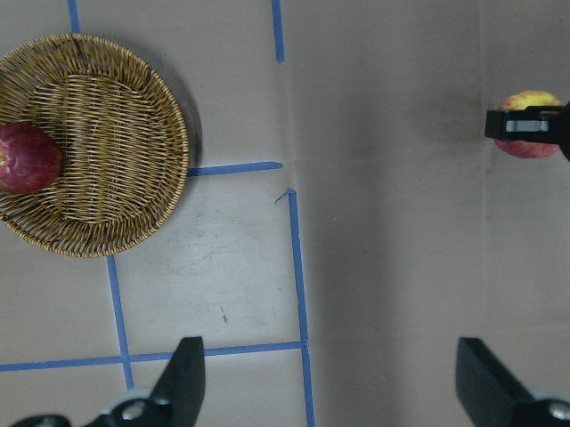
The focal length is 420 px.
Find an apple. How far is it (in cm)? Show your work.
Pixel: (30, 156)
Edge pixels: (31, 125), (31, 192)
Apparent size = 192 - 125 = 67 px
True size ≈ 7.3 cm
Distance from the camera = focal length · true size / apparent size = 420 · 7.3 / 67 = 45.8 cm
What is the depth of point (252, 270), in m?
0.53
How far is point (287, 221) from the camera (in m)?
0.52
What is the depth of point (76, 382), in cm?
55.5
